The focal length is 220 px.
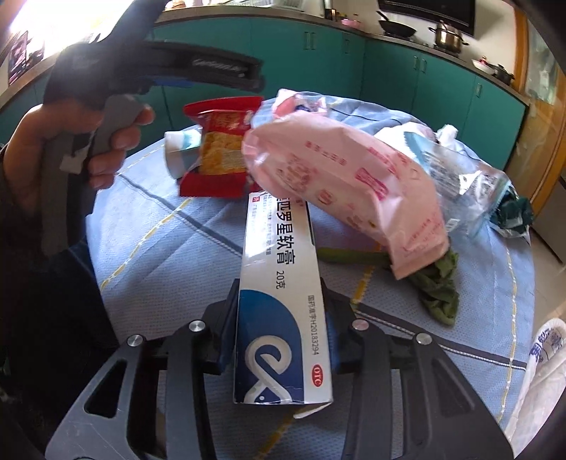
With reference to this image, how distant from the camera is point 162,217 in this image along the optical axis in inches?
6.82

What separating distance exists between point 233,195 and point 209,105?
0.081 metres

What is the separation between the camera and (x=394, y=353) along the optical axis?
0.062 meters

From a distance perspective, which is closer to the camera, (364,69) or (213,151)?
(213,151)

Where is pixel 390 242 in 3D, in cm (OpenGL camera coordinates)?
(5.4, -0.6, -9.9)

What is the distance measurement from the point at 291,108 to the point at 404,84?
1.540m

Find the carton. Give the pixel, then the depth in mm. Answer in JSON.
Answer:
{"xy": [177, 148], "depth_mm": 179}

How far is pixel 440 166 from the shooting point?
12.0 cm

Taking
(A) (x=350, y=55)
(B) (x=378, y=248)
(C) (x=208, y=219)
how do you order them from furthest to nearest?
1. (A) (x=350, y=55)
2. (C) (x=208, y=219)
3. (B) (x=378, y=248)

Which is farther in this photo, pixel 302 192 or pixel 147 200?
pixel 147 200

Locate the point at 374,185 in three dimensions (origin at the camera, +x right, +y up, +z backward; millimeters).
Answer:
(46, 22, -99)

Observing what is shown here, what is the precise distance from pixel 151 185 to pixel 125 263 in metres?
0.103

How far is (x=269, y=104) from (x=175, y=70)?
341mm

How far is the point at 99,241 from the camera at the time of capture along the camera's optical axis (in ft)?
0.510

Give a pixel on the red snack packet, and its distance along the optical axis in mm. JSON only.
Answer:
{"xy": [219, 148], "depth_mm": 161}

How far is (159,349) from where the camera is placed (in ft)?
0.212

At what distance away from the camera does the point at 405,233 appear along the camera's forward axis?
9.6cm

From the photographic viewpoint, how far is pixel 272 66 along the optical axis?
716 millimetres

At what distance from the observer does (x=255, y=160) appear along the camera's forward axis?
5.16 inches
